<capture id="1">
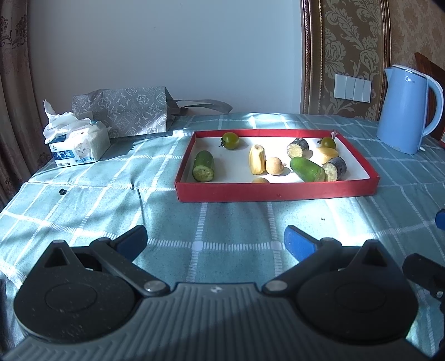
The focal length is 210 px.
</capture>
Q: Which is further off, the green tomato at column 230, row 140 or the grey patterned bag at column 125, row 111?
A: The grey patterned bag
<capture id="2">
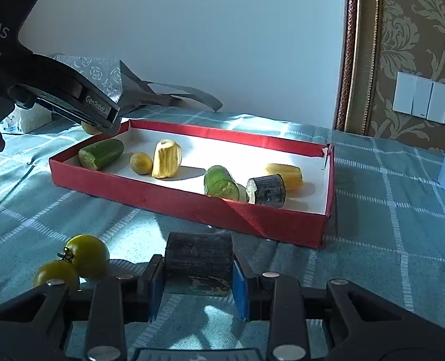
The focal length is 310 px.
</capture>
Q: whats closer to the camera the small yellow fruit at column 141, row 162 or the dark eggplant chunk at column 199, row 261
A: The dark eggplant chunk
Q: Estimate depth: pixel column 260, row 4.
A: 69cm
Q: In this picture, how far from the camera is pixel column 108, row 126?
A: 22cm
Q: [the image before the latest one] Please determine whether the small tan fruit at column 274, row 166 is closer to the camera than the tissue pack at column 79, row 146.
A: Yes
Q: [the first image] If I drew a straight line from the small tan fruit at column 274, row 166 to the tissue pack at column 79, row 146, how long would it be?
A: 40cm
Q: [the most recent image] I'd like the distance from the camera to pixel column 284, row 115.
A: 79cm
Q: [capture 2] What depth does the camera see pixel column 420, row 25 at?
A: 53cm
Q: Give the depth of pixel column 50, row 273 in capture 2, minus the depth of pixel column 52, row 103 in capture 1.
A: -58cm
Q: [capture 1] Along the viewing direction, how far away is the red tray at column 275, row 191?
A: 27cm
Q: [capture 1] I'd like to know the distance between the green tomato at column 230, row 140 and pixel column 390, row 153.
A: 42cm
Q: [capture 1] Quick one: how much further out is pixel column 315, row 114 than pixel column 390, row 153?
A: 28cm
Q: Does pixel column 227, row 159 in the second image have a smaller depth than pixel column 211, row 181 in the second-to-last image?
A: No
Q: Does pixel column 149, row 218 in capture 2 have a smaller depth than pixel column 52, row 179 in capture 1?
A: Yes
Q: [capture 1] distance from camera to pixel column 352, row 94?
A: 60cm
